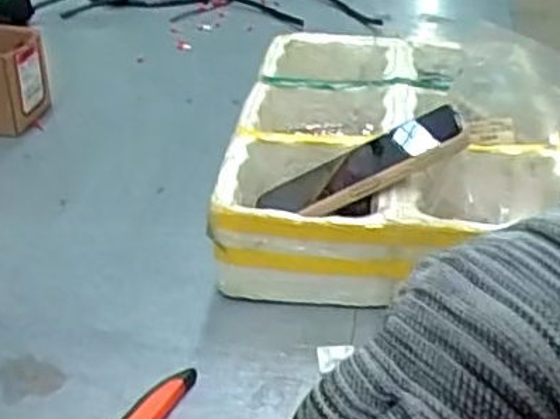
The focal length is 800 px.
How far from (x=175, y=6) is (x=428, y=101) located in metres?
0.555

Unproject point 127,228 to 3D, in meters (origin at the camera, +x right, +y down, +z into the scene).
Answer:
(-0.122, 0.016, 0.654)

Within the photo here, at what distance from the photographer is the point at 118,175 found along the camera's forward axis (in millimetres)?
736

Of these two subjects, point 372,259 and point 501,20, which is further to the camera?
point 501,20

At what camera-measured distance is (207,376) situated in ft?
1.635

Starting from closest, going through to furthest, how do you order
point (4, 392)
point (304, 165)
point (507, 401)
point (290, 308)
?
point (507, 401), point (4, 392), point (290, 308), point (304, 165)

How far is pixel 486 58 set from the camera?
2.035 feet

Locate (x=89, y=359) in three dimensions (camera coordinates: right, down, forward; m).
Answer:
(-0.121, 0.096, 0.514)

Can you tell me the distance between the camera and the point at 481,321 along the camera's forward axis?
0.174 m

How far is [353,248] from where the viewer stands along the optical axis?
520 millimetres

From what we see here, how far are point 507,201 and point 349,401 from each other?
1.512 ft

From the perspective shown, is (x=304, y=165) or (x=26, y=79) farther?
(x=26, y=79)

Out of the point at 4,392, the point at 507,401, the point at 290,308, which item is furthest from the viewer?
the point at 290,308

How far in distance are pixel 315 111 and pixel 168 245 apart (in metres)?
0.188

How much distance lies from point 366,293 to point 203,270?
12.3 centimetres

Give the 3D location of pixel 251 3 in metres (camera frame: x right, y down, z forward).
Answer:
(-0.039, -0.282, 1.125)

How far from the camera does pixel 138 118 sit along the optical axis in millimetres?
840

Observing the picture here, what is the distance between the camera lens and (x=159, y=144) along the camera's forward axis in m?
0.780

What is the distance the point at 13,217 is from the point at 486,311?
56.4 cm

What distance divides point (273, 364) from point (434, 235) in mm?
130

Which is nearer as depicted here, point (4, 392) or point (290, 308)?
point (4, 392)

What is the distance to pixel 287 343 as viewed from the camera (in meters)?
0.519

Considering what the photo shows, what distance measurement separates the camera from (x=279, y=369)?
50.0cm
